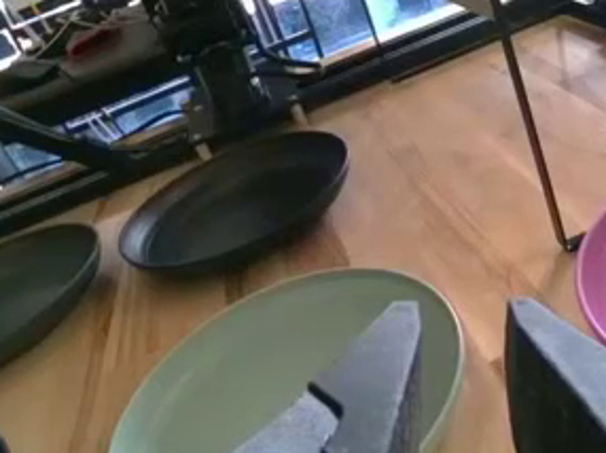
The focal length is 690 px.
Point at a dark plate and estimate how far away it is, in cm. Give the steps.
Position in the image: (253, 197)
Edge pixels: (130, 259), (346, 152)
Apparent size = √((346 - 130)² + (259 - 152)²) = 241 px
True size ≈ 18.8 cm
Distance from the camera = focal length × true size / apparent size = 690 × 18.8 / 241 = 53.8 cm
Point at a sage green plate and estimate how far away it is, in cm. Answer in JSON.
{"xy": [244, 365], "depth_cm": 39.8}
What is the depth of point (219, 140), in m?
0.720
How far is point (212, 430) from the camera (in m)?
0.359
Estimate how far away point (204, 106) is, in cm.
74.0
